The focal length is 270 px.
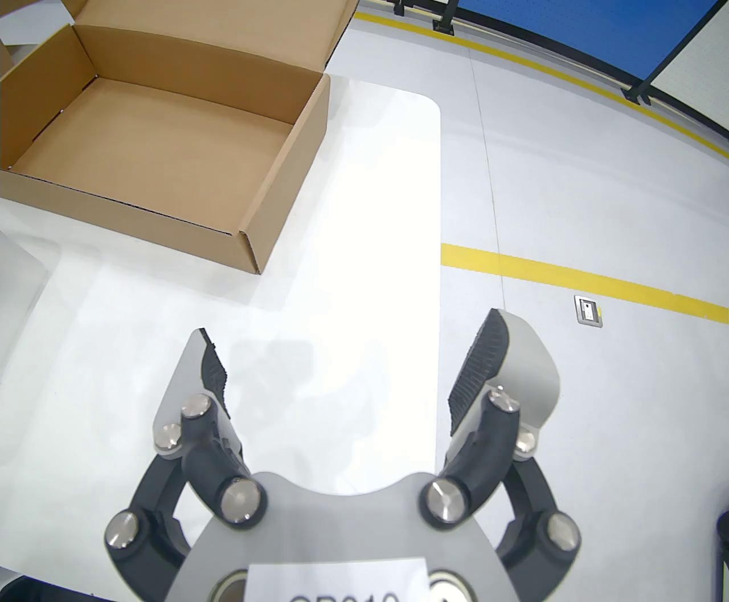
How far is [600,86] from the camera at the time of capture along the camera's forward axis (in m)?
1.571

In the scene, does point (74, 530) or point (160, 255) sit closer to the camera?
point (74, 530)

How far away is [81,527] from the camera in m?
0.174

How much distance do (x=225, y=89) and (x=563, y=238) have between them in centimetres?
134.9

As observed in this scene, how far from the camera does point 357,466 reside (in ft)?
0.711

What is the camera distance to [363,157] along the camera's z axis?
1.064 feet

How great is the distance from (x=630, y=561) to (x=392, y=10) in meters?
2.815

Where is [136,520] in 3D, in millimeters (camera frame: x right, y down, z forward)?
(-53, 53, 63)

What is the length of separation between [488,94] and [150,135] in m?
1.715

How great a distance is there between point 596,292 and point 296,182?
1342mm

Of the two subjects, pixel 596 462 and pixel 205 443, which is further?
pixel 596 462

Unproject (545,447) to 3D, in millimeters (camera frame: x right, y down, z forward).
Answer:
(618, 476, 854)

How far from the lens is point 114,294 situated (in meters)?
0.234

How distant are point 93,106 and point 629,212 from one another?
1955 millimetres

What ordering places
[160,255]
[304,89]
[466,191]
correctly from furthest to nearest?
[466,191], [304,89], [160,255]

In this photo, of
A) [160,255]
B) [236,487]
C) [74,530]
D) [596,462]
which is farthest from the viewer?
[596,462]

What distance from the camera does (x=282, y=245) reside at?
271 millimetres

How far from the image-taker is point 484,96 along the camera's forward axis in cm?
138.4

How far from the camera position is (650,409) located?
94.5 cm

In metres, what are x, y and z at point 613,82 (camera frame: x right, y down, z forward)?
(1.755, -1.475, 1.627)

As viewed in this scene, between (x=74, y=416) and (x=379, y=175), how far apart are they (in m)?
0.358

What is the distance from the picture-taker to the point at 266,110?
32.4 cm

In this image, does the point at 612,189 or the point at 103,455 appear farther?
the point at 612,189
